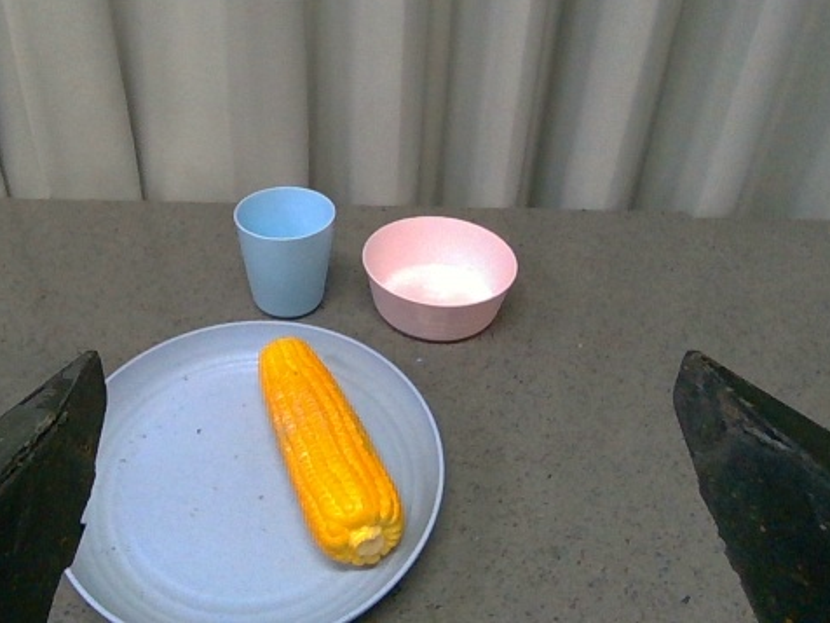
<question>What's the z-distance of the corn from the camera in centimetres? Tell me briefly.</question>
<answer>Close to 35.7 centimeters.</answer>
<question>What is the plate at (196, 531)'s position relative to the fingertips, in the tool frame in centimetres? Answer in a sentence.</question>
<answer>The fingertips need to go 7.6 centimeters to the left, 27.7 centimeters down and 16.8 centimeters forward.</answer>
<question>As viewed from the wrist camera, by how much is the corn above or below the gripper's line in centimetres? Tell me briefly.</question>
<answer>Around 23.4 centimeters down, I think.</answer>
